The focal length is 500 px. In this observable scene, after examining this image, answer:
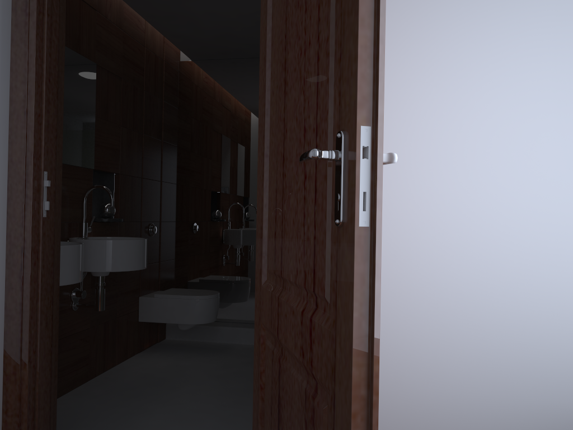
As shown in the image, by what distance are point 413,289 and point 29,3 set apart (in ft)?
4.49

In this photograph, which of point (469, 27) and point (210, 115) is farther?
point (210, 115)

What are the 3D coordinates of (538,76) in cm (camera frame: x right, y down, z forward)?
(64, -35, 125)

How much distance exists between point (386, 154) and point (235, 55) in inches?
141

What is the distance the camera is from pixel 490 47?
128 centimetres

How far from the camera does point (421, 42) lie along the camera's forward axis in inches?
51.5

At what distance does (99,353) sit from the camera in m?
3.08

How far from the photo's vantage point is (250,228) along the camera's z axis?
4.09m

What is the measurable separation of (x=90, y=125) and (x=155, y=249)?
121 cm

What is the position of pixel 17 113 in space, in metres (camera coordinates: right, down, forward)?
(-0.79, -0.30, 1.46)

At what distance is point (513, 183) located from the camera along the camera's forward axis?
1.26 m

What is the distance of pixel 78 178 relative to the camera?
2834mm

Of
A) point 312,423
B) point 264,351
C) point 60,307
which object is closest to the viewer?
point 312,423

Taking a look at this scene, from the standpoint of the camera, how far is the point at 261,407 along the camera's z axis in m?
1.23

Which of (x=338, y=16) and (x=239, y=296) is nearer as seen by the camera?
(x=338, y=16)

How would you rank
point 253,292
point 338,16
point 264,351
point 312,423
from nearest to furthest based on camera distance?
point 338,16 → point 312,423 → point 264,351 → point 253,292

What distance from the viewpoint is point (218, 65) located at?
4.15 m

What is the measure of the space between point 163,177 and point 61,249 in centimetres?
193

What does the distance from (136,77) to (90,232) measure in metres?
1.25

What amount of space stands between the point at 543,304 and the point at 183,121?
3.47 m

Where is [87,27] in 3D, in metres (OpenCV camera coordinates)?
(-1.16, -1.09, 2.90)

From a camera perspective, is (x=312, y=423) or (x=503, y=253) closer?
(x=312, y=423)

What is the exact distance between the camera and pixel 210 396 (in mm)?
2768
